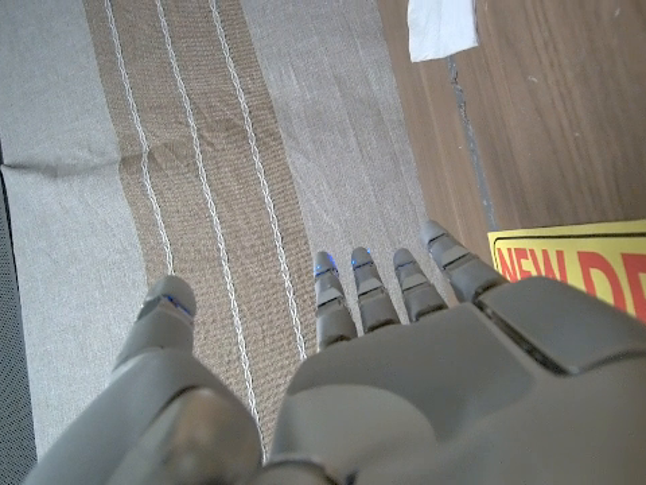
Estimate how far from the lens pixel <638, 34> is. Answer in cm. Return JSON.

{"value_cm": 9.8}

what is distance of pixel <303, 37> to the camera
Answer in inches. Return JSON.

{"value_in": 22.8}

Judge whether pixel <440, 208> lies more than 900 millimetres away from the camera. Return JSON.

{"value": false}

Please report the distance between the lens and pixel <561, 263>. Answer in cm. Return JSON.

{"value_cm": 16.5}

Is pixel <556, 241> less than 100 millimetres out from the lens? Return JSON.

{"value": false}

